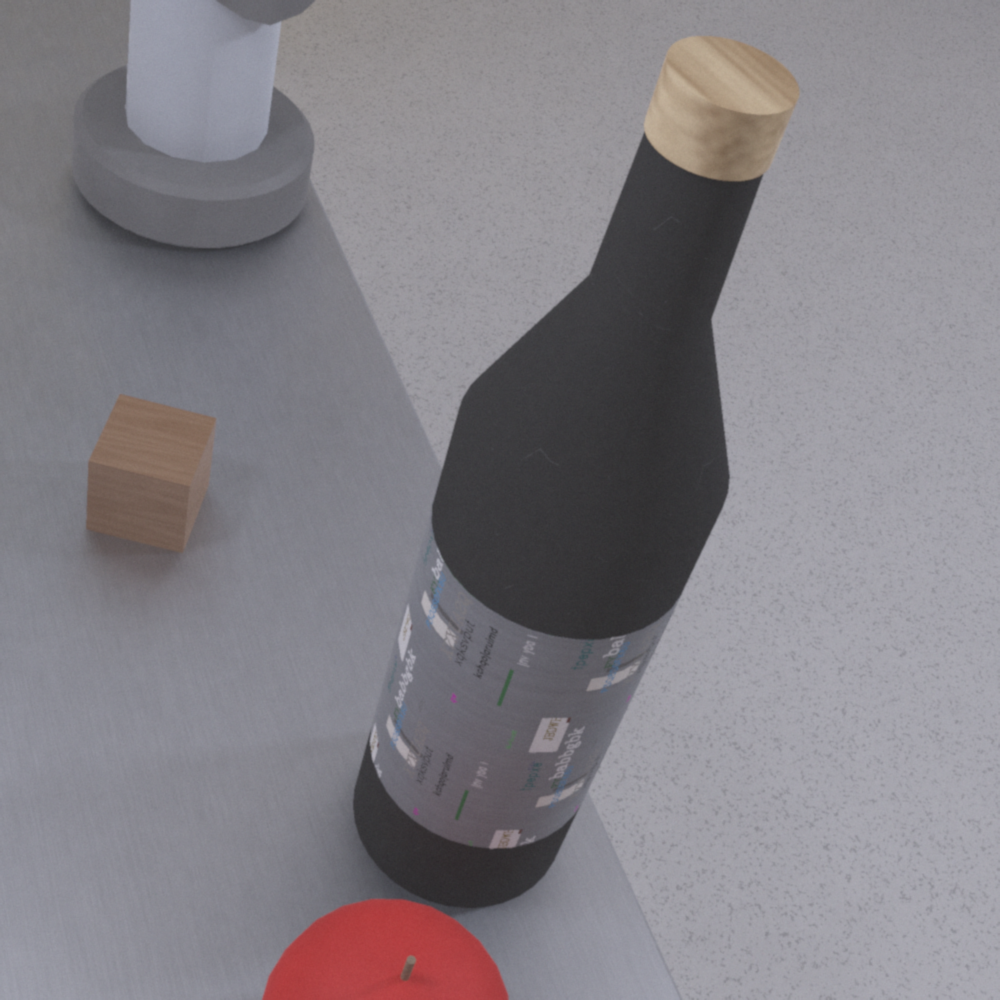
Input: Where along the depth axis is the surface at <362, 685>, counting from the camera?
Output: 22.4 inches
Input: Distance from camera to the cube at <149, 473>: does it exceed 40 inches? Yes or no?
Output: no
Input: Find the depth of the bottle at <571, 510>.
Output: 15.0 inches
Input: How far back from the lens is the surface at <390, 130>?
Output: 78.3 inches
Input: Which object, the surface at <862, 707> or the surface at <527, 923>, has more distance to the camera?
Output: the surface at <862, 707>
Input: Say how far the bottle at <571, 510> is from the cube at <149, 473>.
Output: 9.4 inches
